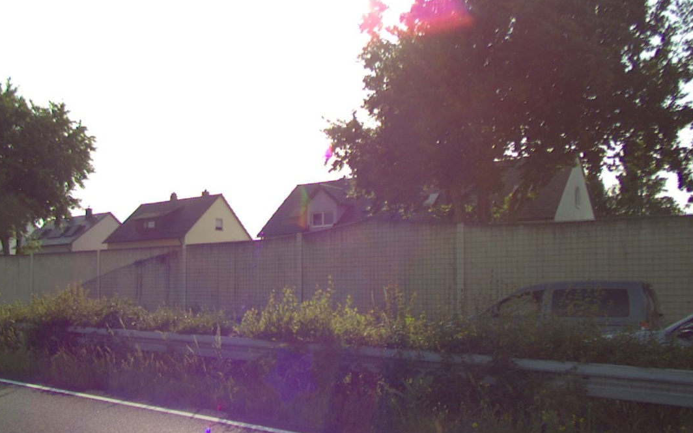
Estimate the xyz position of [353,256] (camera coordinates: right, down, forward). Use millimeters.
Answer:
(202, 1323, 22068)

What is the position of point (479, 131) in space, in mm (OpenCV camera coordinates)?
(4162, -2629, 22183)

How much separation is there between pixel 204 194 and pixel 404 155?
41.7 meters

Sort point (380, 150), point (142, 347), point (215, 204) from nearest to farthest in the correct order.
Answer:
point (142, 347), point (380, 150), point (215, 204)

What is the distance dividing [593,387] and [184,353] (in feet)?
17.7

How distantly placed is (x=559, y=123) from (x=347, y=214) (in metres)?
26.2

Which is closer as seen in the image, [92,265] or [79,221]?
[92,265]

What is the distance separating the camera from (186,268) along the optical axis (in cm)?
2637

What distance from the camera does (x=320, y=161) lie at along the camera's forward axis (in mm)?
24929

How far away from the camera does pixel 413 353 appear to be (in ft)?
23.1

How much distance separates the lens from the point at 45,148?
148 feet

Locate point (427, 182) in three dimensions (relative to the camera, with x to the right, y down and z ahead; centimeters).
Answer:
(273, -111, 2356)

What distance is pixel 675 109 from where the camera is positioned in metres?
21.4

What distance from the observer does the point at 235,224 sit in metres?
62.2

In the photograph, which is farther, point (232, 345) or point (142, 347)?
point (142, 347)

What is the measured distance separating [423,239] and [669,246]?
6.44 meters

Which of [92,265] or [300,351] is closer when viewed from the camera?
[300,351]

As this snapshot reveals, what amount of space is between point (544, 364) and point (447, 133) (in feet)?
57.9

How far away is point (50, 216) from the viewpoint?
145 ft

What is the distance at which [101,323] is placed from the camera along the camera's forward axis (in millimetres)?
10292

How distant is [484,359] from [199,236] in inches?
2099

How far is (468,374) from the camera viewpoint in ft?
22.5

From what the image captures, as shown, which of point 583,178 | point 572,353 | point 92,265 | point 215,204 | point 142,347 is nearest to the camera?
point 572,353
